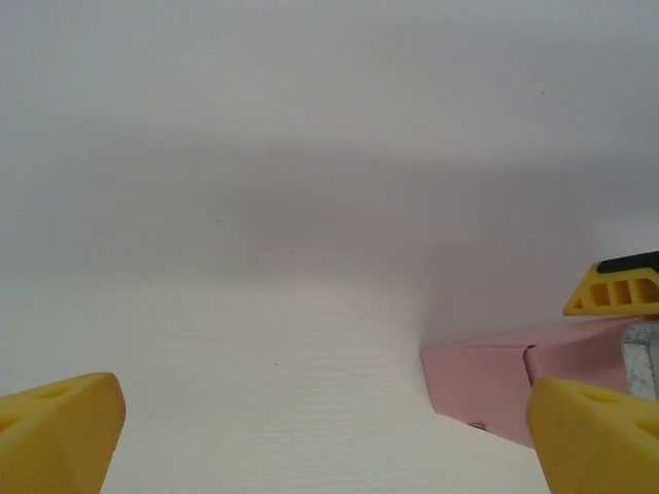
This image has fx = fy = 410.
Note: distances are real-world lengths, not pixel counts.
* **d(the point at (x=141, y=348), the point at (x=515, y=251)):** 25.4 cm.
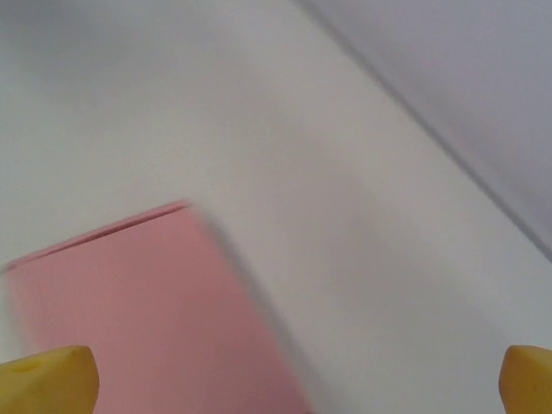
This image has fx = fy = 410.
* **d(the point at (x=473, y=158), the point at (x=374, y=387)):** 31.1 cm.
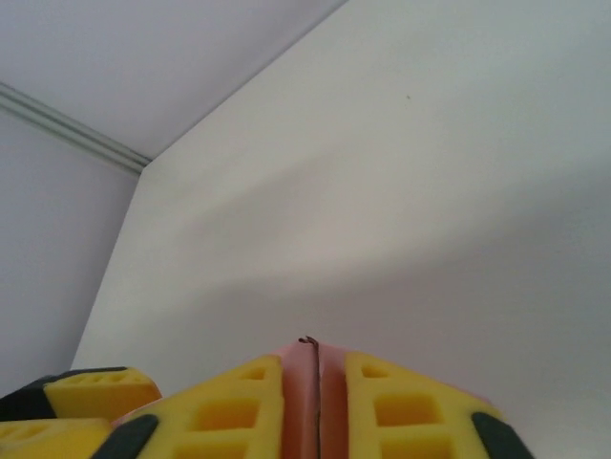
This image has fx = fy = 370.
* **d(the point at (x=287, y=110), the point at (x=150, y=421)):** 34.7 cm.
